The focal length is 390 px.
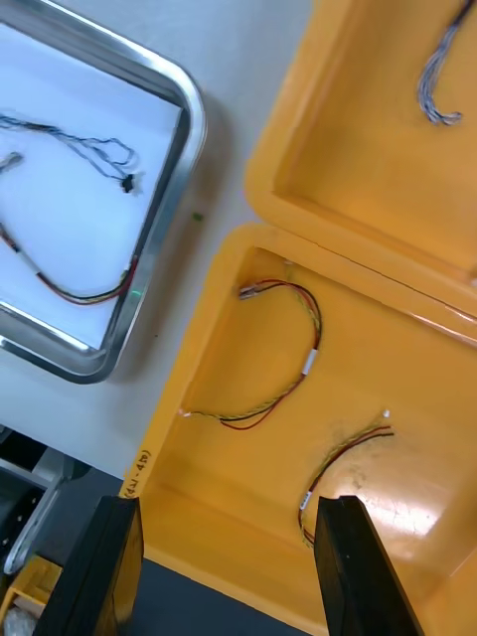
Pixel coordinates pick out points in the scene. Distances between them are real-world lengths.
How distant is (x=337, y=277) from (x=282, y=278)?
2.92 inches

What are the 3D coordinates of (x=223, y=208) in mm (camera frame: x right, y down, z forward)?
(-5, -84, 301)

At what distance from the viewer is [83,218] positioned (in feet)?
1.039

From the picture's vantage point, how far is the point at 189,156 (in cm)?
25.9

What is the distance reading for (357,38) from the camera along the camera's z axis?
0.250 meters

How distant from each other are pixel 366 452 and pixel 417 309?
6.59 inches

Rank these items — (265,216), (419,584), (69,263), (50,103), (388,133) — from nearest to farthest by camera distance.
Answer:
(265,216)
(388,133)
(50,103)
(69,263)
(419,584)

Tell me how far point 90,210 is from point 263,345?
17.8 cm

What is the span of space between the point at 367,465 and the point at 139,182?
12.21 inches

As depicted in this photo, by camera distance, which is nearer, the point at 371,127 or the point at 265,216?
the point at 265,216

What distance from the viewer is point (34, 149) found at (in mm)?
304

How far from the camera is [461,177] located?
10.45 inches

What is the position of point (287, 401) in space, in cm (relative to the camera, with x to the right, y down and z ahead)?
(5.0, 7.4, 34.3)

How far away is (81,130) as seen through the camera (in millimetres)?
294

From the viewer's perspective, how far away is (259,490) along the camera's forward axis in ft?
1.244

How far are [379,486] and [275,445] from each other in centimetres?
10.2

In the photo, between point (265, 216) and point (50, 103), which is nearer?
point (265, 216)

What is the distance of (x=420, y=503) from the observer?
0.357m

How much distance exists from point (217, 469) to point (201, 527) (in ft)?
0.187

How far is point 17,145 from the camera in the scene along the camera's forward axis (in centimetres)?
30.5

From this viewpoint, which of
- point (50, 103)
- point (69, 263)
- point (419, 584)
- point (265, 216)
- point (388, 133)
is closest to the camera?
point (265, 216)

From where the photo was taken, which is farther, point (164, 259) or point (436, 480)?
point (436, 480)

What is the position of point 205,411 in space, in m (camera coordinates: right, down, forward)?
(-0.023, 0.086, 0.360)
